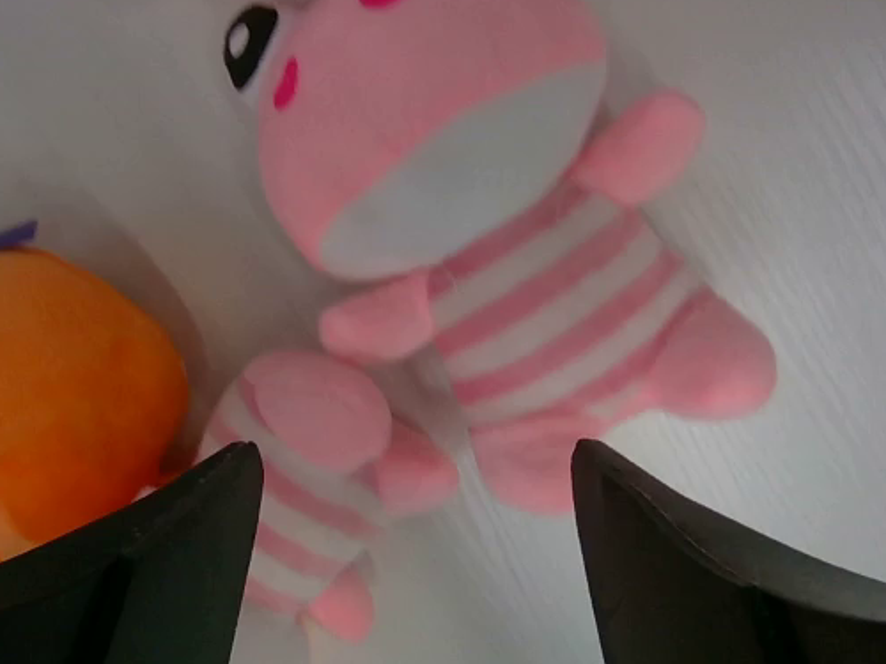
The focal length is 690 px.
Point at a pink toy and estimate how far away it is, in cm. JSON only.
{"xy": [438, 170], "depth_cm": 18.7}
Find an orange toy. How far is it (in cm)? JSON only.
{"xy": [20, 395], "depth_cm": 23.2}
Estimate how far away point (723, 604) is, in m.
0.075
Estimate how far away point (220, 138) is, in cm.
27.9
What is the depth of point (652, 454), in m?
0.279
